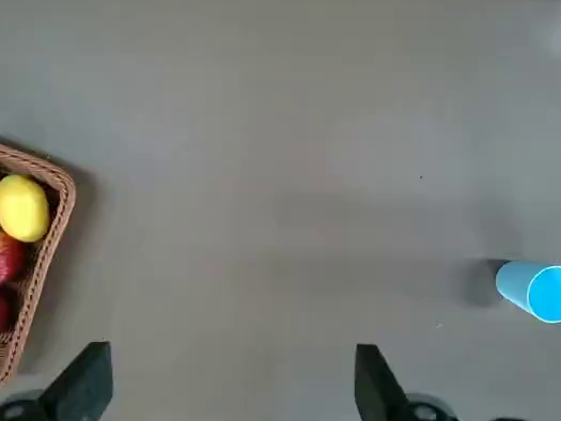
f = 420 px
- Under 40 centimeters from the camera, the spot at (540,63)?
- nope
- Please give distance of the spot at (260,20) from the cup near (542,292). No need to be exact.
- 53 centimeters
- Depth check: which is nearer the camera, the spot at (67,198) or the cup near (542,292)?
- the spot at (67,198)
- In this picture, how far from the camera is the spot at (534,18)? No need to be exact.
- 61 centimeters
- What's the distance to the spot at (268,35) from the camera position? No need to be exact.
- 56 centimeters
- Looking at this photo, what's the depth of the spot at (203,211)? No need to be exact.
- 57 centimeters
